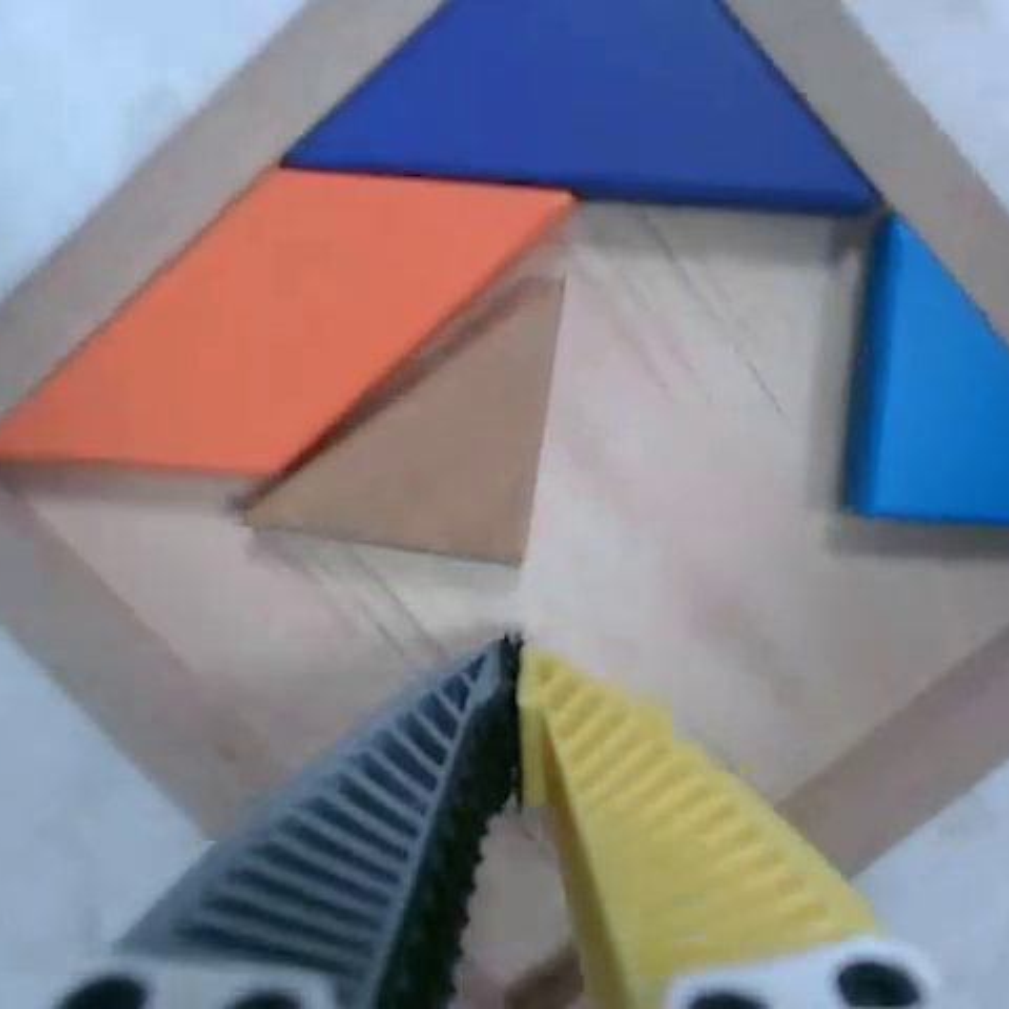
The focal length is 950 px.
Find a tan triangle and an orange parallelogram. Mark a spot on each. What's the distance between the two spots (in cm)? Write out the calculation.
Tan triangle: pixel (434, 434), depth ≈ 11.9 cm
Orange parallelogram: pixel (278, 316), depth ≈ 11.5 cm
Offset across the image ≈ 2.3 cm
Depth offset = 11.9 - 11.5 = 0.4 cm
Straight-line distance = √(offset across the image² + depth offset²) = √(2.3² + 0.4²) = 2.3 cm
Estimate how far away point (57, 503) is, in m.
0.124
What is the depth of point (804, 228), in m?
0.119
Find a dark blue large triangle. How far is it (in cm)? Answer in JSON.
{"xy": [583, 93], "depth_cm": 11.1}
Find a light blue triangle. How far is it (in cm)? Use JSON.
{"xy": [959, 398], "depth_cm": 11.3}
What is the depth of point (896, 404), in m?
0.113
